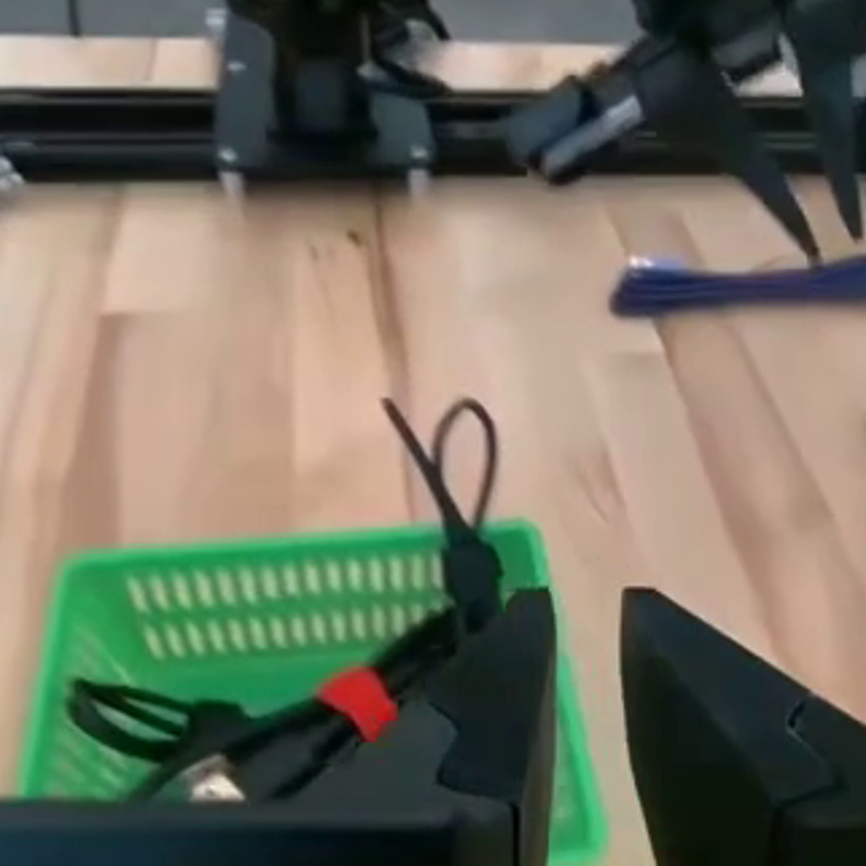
1. If every pixel's y were replaced by height minus y, which side would the green plastic basket located at <232, 619> land on, right or left?
left
2. From which side should air be blown at the green plastic basket located at <232, 619> to move it away from the photo's middle, left or right?
right
